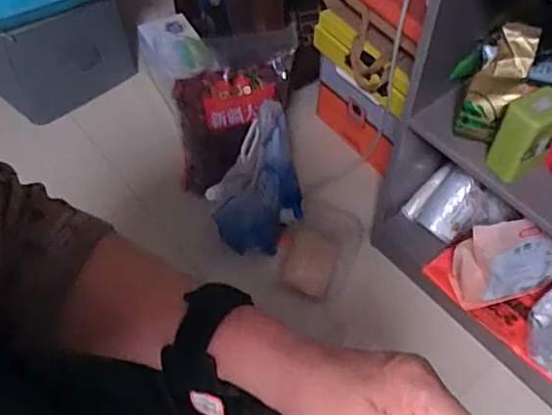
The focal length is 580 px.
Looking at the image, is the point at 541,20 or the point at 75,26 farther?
the point at 75,26

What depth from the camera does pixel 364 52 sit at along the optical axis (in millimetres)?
1178

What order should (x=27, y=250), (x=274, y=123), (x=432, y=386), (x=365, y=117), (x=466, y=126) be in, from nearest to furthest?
(x=432, y=386) → (x=27, y=250) → (x=466, y=126) → (x=274, y=123) → (x=365, y=117)

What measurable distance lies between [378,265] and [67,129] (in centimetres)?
90.7

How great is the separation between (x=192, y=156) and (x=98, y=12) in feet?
1.453

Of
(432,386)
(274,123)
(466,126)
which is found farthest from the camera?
(274,123)

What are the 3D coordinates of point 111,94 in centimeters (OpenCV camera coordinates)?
(-43.5, -30.1, 154.2)

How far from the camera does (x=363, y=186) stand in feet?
4.663

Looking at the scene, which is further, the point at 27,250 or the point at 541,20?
the point at 541,20

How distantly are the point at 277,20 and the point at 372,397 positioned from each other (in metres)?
1.246

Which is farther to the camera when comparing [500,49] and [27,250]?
[500,49]

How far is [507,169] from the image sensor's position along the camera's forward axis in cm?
84.7

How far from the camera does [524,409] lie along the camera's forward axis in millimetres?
1129

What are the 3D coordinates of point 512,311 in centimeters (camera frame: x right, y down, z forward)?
(45.0, 19.9, 108.1)

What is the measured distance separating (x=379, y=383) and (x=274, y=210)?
993 millimetres

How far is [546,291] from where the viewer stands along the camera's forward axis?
1070 millimetres

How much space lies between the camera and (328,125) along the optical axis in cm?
149.8

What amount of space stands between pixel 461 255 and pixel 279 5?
0.738 metres

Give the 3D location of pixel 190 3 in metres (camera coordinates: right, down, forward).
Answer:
(-0.215, -0.516, 1.451)

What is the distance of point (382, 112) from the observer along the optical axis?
1.307 m

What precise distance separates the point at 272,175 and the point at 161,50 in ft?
1.575

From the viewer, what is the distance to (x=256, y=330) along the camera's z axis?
329 mm

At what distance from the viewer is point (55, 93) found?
1525 millimetres
